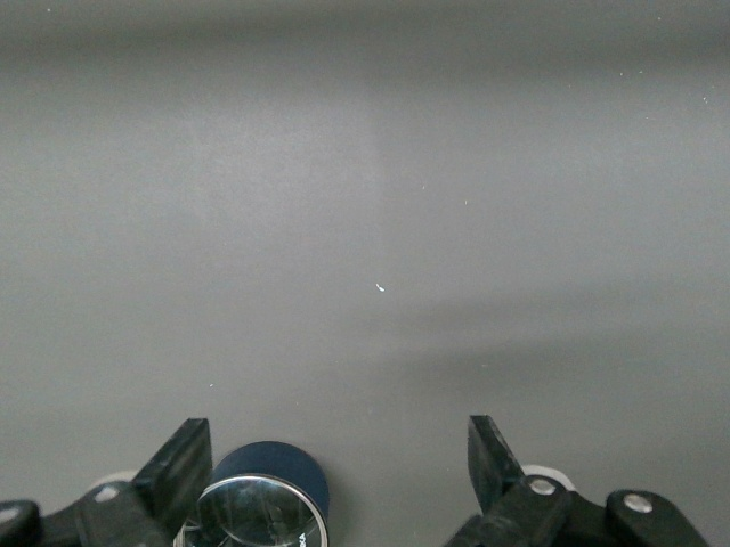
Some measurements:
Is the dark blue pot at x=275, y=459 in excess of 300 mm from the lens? Yes.
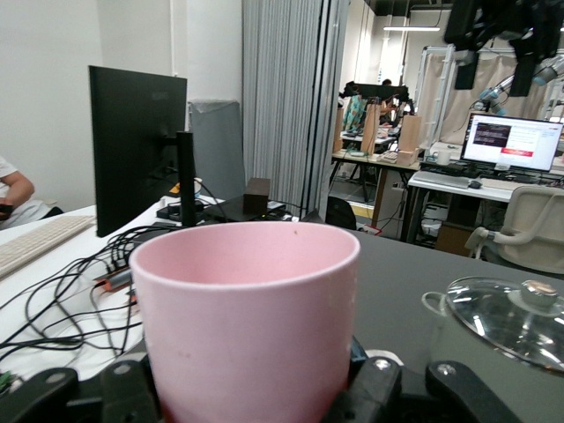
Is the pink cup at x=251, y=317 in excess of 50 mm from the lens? Yes.
